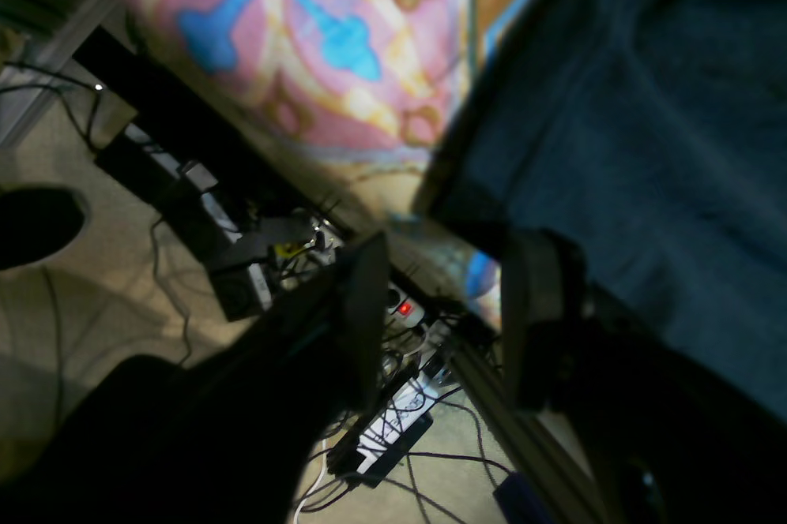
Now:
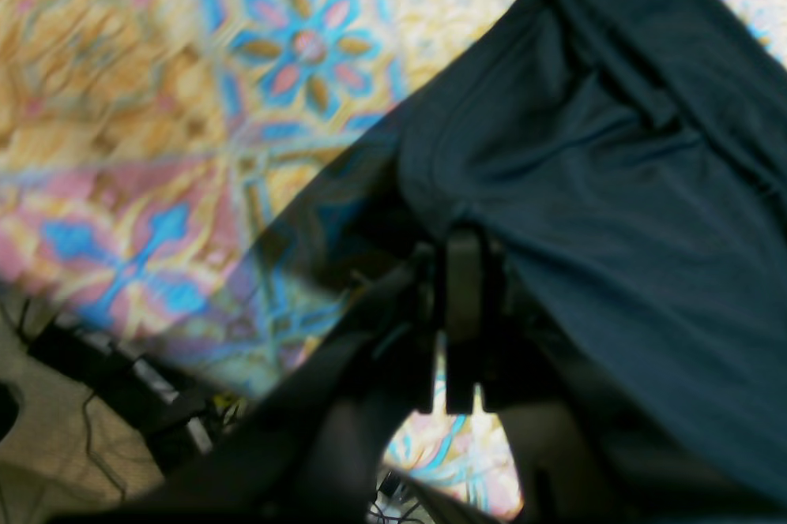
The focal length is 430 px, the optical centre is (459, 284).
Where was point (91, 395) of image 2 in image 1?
[159, 220]
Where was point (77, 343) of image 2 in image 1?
[148, 161]
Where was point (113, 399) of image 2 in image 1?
[180, 228]
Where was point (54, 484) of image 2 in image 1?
[119, 299]
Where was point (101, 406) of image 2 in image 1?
[168, 232]
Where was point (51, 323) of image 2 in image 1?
[121, 133]
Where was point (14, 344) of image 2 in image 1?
[81, 150]
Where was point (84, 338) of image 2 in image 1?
[153, 157]
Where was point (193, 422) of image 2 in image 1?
[254, 267]
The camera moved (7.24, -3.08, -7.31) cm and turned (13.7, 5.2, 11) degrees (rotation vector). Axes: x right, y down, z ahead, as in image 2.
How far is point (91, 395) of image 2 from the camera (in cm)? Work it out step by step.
Match in image 1: (159, 220)
Lens distortion: small
With the camera's turn undone = (159, 220) rotated by (-13.7, -5.2, -11) degrees = (97, 389)
Parallax in x = 97 - 91 = 6 px, too small to triangulate
Estimated depth ≈ 77.4 cm
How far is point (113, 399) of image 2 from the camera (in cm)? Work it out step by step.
Match in image 1: (180, 228)
Lens distortion: small
With the camera's turn undone = (180, 228) rotated by (-13.7, -5.2, -11) degrees = (121, 393)
Parallax in x = 121 - 113 = 8 px, too small to triangulate
Estimated depth ≈ 75.5 cm
